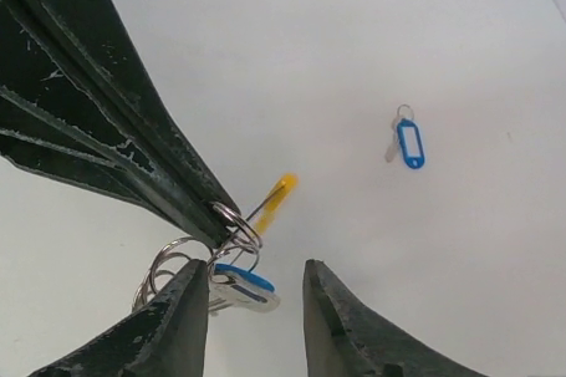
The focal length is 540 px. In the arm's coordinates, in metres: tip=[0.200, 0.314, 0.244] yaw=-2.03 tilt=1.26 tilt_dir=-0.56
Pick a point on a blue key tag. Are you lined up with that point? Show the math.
Blue key tag: at (239, 289)
Going straight down, the gripper lands at: (234, 285)
Gap right in the image: about 0.002 m
Gap up in the image: about 0.000 m
Image right, in the arm's axes = (cos(yaw), sin(yaw)) = (cos(-2.03), sin(-2.03)) = (-0.443, -0.896)
Image up, in the arm's axes = (-sin(yaw), cos(yaw)) = (0.896, -0.443)
Move = gap right * image right + gap up * image up = 0.002 * (-0.443, -0.896) + 0.000 * (0.896, -0.443) = (-0.001, -0.002) m
Target = tip + move = (0.200, 0.314) + (-0.001, -0.002) = (0.199, 0.312) m
Length of the move = sqrt((-0.001)^2 + (-0.002)^2) = 0.002 m
Lined up (within 0.02 m)? 0.002 < 0.02, so yes
